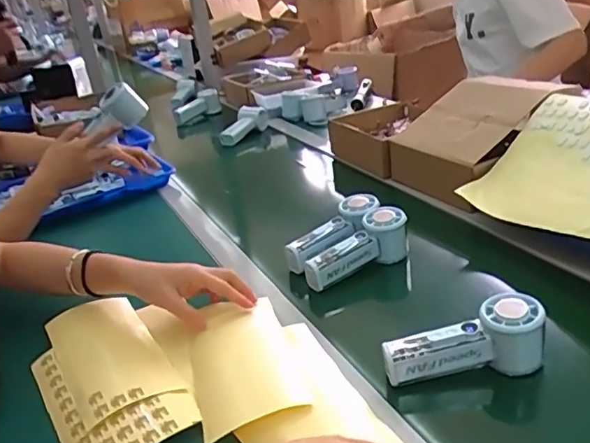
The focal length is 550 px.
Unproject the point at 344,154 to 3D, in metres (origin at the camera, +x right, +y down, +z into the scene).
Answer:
(0.096, -0.131, 1.080)

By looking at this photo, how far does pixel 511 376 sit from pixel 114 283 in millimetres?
450

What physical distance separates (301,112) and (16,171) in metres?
0.652

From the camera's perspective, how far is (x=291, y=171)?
4.924 feet

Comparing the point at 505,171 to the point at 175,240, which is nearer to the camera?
the point at 505,171

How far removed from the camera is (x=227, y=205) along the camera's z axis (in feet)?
5.268

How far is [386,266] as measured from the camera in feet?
2.418

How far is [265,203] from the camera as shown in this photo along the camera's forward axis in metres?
1.584

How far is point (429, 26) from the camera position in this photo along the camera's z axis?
186.9cm

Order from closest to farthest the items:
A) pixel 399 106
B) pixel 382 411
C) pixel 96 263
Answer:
1. pixel 382 411
2. pixel 96 263
3. pixel 399 106

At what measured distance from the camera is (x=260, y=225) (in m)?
1.652

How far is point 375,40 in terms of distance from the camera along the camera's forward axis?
2131 mm

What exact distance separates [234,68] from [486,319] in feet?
4.841

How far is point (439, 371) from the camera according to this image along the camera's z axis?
0.523 meters

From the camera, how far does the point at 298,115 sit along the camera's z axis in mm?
1378

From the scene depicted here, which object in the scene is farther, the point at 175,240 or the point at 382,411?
the point at 175,240

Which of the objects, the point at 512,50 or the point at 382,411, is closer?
the point at 382,411

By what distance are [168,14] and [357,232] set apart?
205.1 centimetres

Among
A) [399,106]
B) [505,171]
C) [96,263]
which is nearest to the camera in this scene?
[96,263]

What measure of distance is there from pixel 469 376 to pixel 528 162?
347 millimetres

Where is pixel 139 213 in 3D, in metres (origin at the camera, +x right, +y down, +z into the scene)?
(-0.281, -0.014, 1.010)

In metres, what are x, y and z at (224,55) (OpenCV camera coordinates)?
(-0.230, -0.543, 1.822)

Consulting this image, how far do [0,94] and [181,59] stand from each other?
2.298 feet
